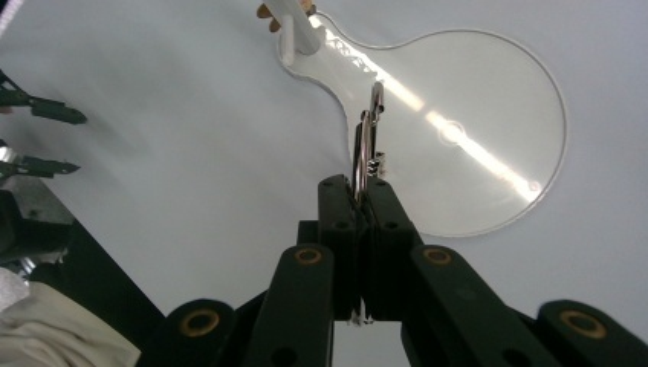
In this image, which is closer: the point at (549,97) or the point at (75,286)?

The point at (549,97).

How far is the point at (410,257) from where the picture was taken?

Approximately 7.3 cm.

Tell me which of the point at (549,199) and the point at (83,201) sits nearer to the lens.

The point at (549,199).

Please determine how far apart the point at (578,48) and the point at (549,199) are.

Approximately 12.1 cm.

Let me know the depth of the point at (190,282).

Approximately 34.1 cm.

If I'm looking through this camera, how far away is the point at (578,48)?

Approximately 25.9 cm.

